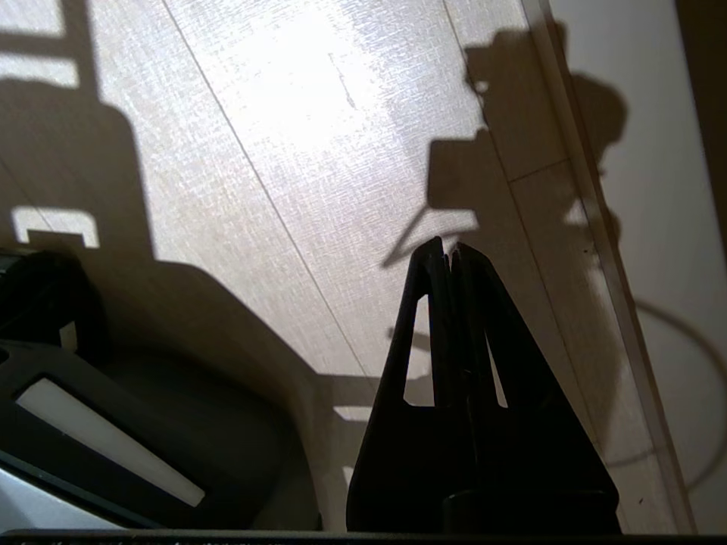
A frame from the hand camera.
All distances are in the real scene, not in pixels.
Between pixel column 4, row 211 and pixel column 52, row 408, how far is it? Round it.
Estimated: 11 inches.

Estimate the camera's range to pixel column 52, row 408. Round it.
Maybe 11 inches.

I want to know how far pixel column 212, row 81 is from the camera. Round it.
Roughly 16 inches from the viewpoint.

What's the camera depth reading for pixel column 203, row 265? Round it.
The depth is 19 inches.

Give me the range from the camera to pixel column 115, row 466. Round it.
Around 11 inches.

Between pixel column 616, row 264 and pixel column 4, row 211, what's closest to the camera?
Pixel column 616, row 264 is the nearer one.

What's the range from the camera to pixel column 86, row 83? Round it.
It's 17 inches away.

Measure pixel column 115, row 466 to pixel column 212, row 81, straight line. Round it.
I get 12 inches.

